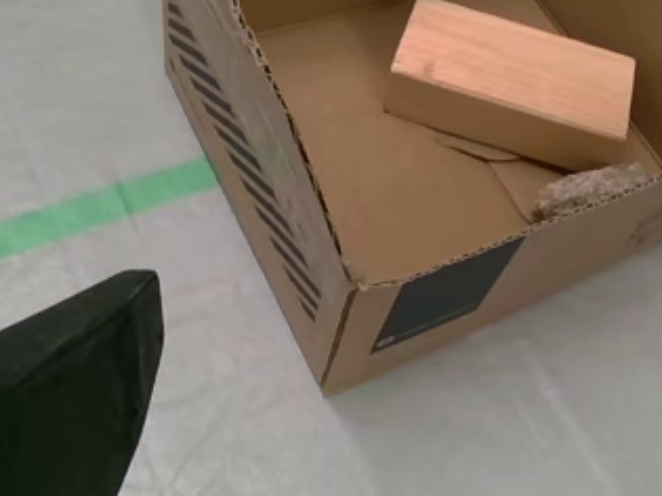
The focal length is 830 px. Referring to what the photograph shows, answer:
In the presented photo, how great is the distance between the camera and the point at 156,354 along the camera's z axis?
110mm

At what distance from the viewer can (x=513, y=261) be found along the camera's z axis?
0.321 meters

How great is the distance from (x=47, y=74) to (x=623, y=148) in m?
0.299

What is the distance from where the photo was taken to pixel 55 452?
0.084 metres

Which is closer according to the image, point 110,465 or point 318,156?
point 110,465

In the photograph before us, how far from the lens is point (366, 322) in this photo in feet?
1.000

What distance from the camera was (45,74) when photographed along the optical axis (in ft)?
1.423

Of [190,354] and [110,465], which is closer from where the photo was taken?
[110,465]

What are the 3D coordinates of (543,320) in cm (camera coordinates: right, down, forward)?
(10.3, 3.5, 39.9)

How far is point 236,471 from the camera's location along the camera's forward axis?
1.146 feet

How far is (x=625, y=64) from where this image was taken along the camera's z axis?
0.423m

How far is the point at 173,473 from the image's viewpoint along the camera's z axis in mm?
346

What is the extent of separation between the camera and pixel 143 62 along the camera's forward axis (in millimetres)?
446

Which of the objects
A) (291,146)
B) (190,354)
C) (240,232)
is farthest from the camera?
(240,232)

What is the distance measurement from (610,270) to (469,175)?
8.7cm

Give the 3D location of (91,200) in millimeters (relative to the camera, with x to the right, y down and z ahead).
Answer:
(-114, -23, 402)

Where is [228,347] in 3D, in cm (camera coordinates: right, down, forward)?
(-4.5, 4.3, 37.5)

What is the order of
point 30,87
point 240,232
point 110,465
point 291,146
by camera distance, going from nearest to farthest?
1. point 110,465
2. point 291,146
3. point 240,232
4. point 30,87

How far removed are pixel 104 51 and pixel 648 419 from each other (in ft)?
1.094

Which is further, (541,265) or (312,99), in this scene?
(312,99)

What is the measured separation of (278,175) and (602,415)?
0.637 feet

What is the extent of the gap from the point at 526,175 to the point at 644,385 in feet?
0.398

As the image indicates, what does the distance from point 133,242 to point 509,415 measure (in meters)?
0.190
